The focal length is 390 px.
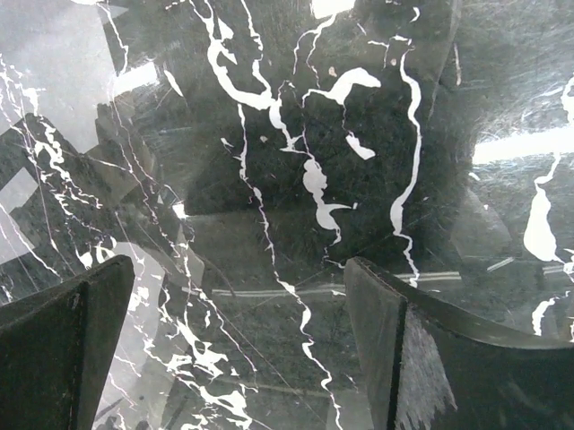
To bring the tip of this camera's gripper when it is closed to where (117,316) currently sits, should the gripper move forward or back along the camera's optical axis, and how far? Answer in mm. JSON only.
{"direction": "back", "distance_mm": 20}

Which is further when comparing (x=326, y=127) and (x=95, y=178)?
(x=95, y=178)

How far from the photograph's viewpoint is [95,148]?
157 millimetres

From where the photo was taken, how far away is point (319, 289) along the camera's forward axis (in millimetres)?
164

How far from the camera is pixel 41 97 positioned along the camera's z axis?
0.152 metres

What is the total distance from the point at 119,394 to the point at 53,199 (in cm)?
14.1

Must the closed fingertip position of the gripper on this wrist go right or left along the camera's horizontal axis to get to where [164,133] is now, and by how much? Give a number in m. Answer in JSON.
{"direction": "left", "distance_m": 0.028}

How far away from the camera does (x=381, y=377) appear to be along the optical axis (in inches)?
4.39

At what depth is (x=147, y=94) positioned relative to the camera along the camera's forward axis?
14.1 centimetres

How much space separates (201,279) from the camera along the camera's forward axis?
0.583 ft

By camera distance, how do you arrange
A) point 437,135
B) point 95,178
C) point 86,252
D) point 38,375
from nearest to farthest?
point 38,375 → point 437,135 → point 95,178 → point 86,252

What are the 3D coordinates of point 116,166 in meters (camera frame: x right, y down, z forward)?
(-0.072, -0.021, 0.159)

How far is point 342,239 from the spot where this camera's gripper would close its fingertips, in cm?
4.1

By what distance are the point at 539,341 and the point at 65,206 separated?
185mm

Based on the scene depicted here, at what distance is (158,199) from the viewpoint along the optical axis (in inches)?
6.37

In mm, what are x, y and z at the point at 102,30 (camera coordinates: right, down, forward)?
(-66, -66, 133)

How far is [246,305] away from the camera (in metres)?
0.178

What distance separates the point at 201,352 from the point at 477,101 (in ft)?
0.555

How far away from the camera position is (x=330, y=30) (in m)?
0.118

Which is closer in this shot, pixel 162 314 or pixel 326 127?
pixel 326 127

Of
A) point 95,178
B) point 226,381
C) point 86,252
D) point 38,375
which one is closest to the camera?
point 38,375

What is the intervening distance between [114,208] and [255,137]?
0.078 m

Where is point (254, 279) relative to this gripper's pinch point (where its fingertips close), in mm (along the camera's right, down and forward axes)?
(5, 9, 22)

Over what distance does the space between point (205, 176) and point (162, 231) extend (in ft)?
0.123

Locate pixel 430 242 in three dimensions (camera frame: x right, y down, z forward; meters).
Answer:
(0.051, 0.010, 0.142)

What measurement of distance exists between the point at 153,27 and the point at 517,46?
11.0 centimetres

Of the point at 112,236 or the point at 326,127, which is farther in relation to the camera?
the point at 112,236
